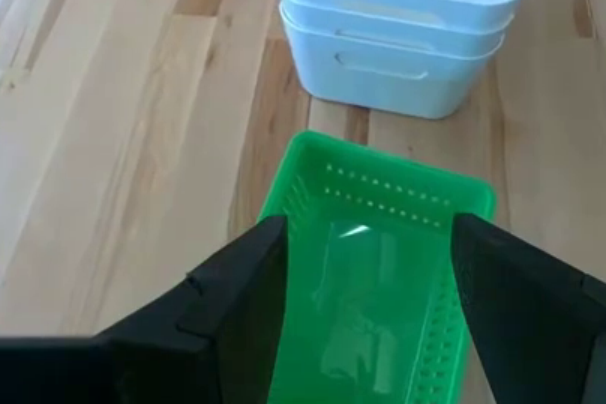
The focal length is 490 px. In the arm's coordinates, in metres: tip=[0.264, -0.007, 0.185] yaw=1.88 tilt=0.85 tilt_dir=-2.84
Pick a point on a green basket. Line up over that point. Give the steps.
Green basket: pixel (374, 344)
Where the gripper would land: (351, 351)
Gap right in the picture ≈ 0.014 m
Gap up in the picture ≈ 0.003 m
Picture right, in the arm's axes = (cos(yaw), sin(yaw)) = (cos(1.88), sin(1.88)) = (-0.304, 0.953)
Picture up, in the arm's axes = (-sin(yaw), cos(yaw)) = (-0.953, -0.304)
Move = gap right · picture right + gap up · picture up = 0.014 · (-0.304, 0.953) + 0.003 · (-0.953, -0.304) = (-0.007, 0.012) m
New position = tip + move = (0.264, -0.007) + (-0.007, 0.012) = (0.257, 0.005) m
Length of the move = √((-0.007)² + 0.012²) = 0.014 m
Lined up before moving (within 0.02 m)? 0.014 < 0.02, so yes
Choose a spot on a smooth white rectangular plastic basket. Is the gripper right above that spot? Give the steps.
Smooth white rectangular plastic basket: pixel (377, 29)
Where the gripper would land: (351, 351)
Gap right in the picture ≈ 0.015 m
Gap up in the picture ≈ 0.157 m
Picture right, in the arm's axes = (cos(yaw), sin(yaw)) = (cos(1.88), sin(1.88)) = (-0.304, 0.953)
Picture up, in the arm's axes = (-sin(yaw), cos(yaw)) = (-0.953, -0.304)
Move = gap right · picture right + gap up · picture up = 0.015 · (-0.304, 0.953) + 0.157 · (-0.953, -0.304) = (-0.154, -0.033) m
New position = tip + move = (0.264, -0.007) + (-0.154, -0.033) = (0.110, -0.040) m
Length of the move = √((-0.154)² + (-0.033)²) = 0.157 m
Lined up (within 0.02 m)? 0.157 ≥ 0.02, so no
